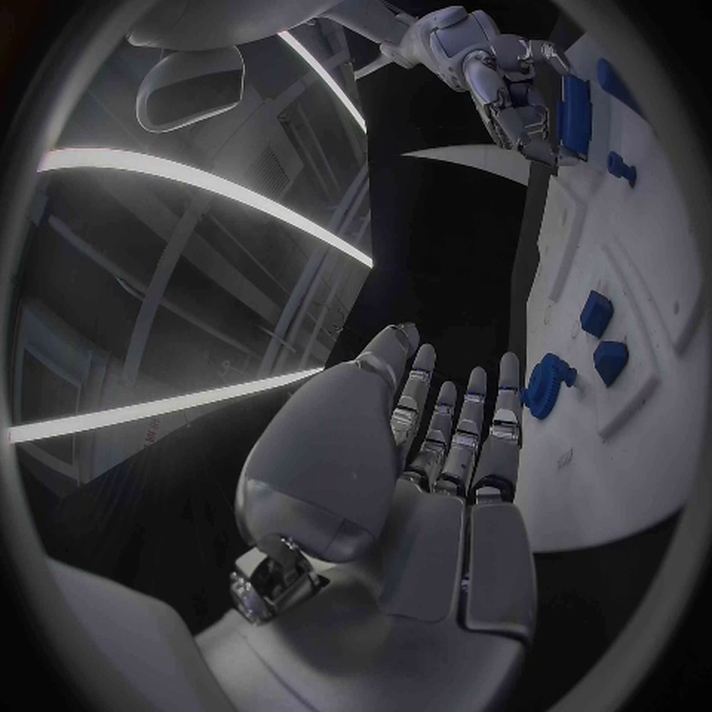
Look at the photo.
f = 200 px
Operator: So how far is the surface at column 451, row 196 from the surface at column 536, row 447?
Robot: ~133.5cm
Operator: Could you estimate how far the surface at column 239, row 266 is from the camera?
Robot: About 204.1cm.
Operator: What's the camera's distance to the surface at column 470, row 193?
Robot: That's 95.5cm.
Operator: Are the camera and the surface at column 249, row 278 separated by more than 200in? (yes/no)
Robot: no
